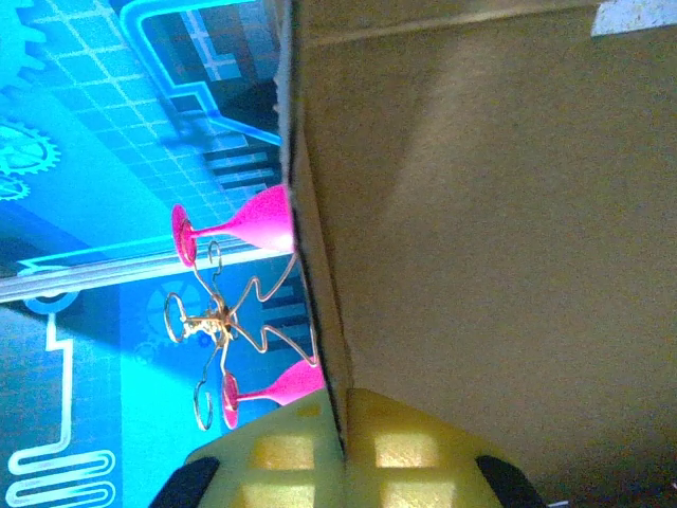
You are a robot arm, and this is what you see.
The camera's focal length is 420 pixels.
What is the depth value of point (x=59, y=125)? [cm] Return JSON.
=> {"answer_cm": 47.5}
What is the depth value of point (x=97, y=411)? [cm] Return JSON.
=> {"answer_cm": 79.3}
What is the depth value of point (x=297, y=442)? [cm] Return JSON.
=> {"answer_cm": 7.1}
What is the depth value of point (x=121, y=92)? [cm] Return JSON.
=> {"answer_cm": 44.3}
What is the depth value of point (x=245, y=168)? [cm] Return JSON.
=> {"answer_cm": 62.4}
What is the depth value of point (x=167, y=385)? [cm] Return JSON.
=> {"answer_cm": 80.7}
